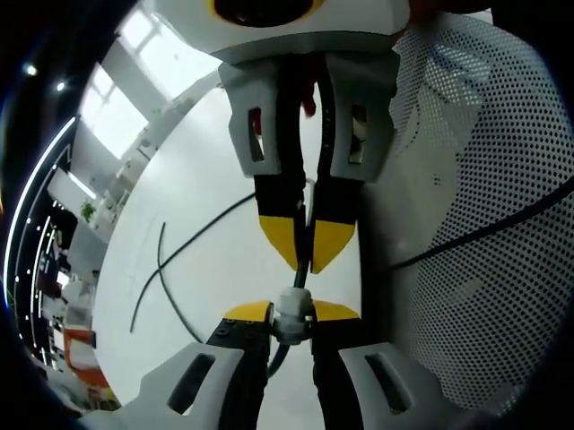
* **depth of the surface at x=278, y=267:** 23.5 cm
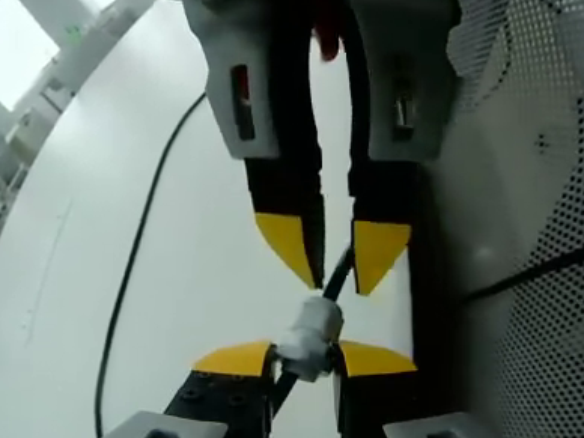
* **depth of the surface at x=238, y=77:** 10.0 cm
